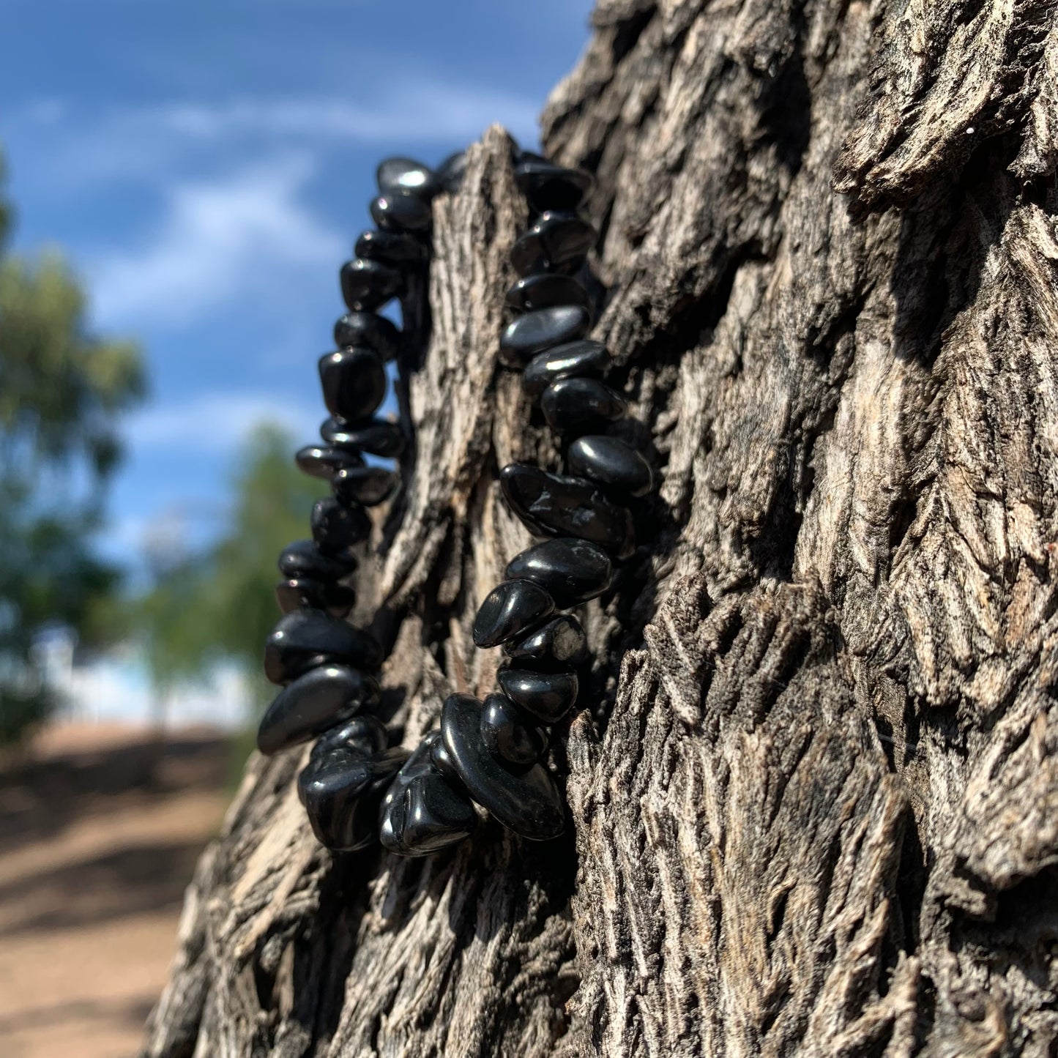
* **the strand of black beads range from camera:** 177 millimeters.
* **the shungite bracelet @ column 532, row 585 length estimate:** 80 millimeters.
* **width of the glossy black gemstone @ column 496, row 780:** 7 millimeters.
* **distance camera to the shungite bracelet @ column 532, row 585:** 151 millimeters.
